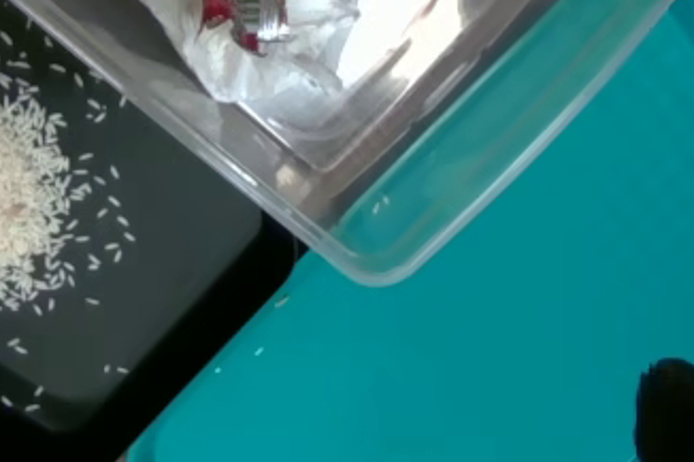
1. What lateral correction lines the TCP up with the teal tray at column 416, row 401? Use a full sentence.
Taken left-right from the claw, the teal tray at column 416, row 401 is located 62 mm to the right.
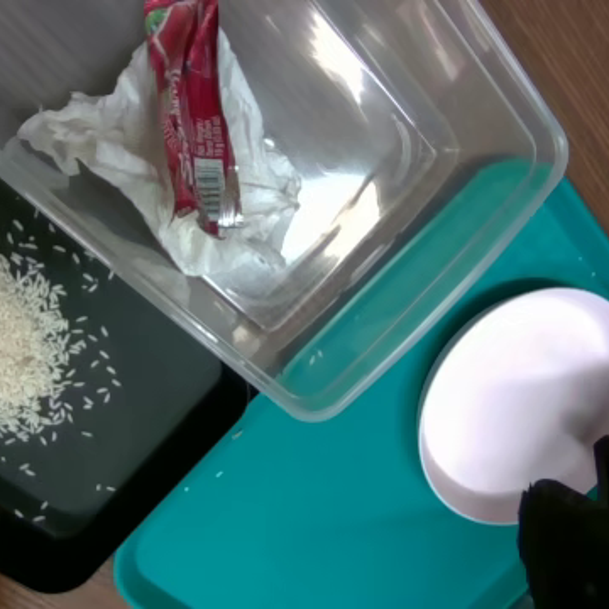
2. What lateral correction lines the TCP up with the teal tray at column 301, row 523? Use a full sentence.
Taken left-right from the claw, the teal tray at column 301, row 523 is located 30 mm to the right.
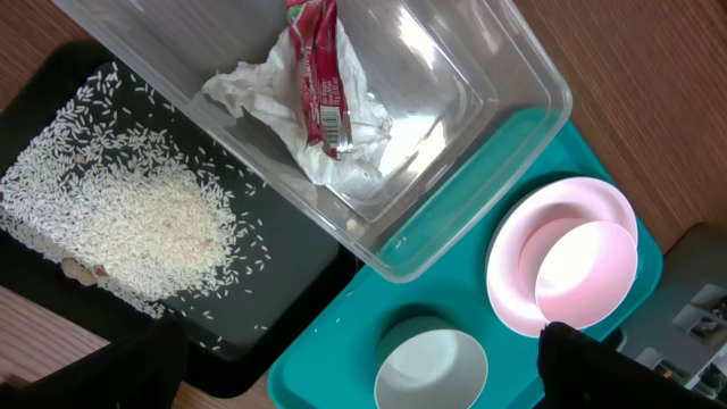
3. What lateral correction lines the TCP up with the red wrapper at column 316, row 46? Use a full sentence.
Taken left-right from the claw, the red wrapper at column 316, row 46 is located 35 mm to the left.
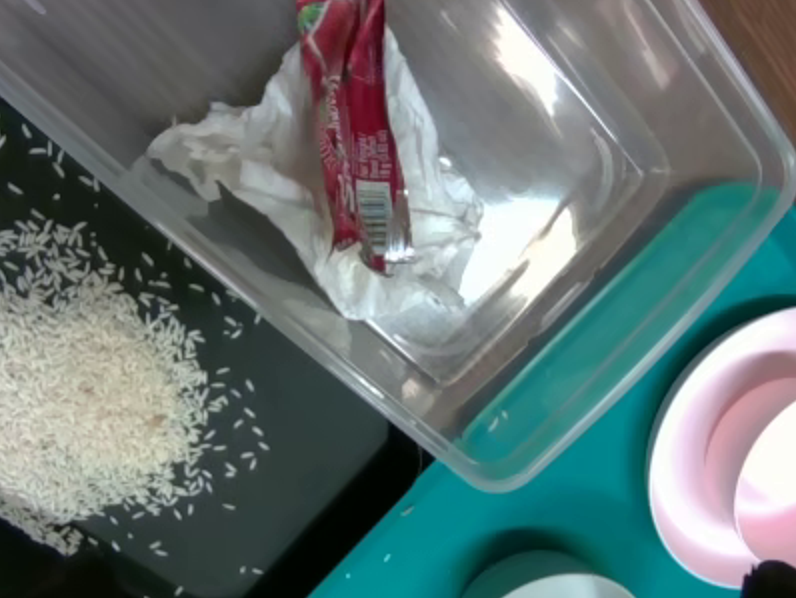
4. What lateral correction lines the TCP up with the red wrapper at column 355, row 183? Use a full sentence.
Taken left-right from the claw, the red wrapper at column 355, row 183 is located 34 mm to the left.
